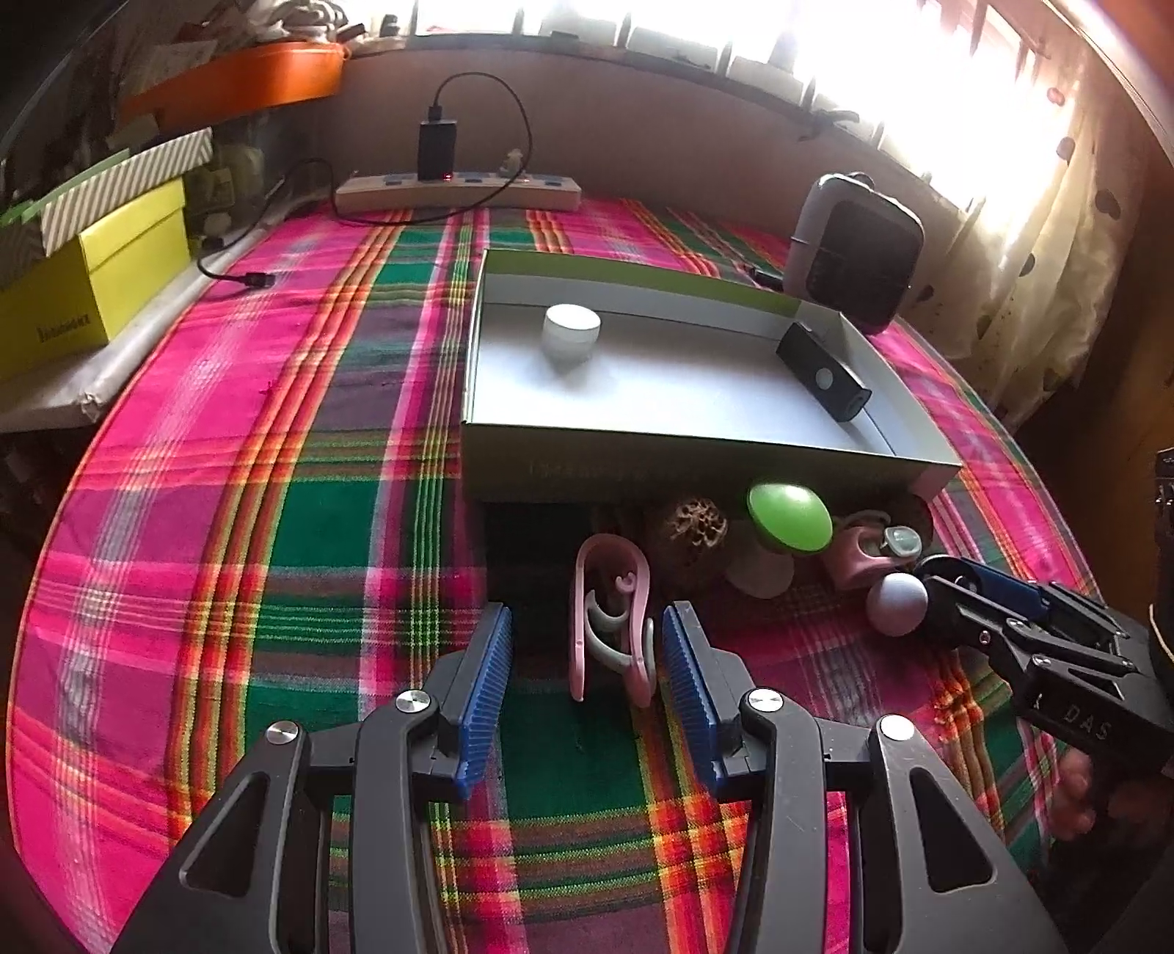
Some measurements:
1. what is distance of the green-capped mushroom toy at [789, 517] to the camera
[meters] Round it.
From the viewpoint of this photo, the green-capped mushroom toy at [789, 517] is 0.14 m away.
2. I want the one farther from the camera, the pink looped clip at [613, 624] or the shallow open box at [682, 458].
Between the shallow open box at [682, 458] and the pink looped clip at [613, 624], the one that lies farther from the camera is the shallow open box.
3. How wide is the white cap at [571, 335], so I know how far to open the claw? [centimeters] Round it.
In reality, the white cap at [571, 335] is 3 cm wide.
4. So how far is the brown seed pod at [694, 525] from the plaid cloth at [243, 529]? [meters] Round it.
The distance of the brown seed pod at [694, 525] from the plaid cloth at [243, 529] is about 0.15 m.
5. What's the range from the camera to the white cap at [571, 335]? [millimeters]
Seen from the camera, the white cap at [571, 335] lies at a depth of 203 mm.
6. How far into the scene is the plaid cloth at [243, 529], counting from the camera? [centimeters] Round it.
The camera is separated from the plaid cloth at [243, 529] by 13 cm.
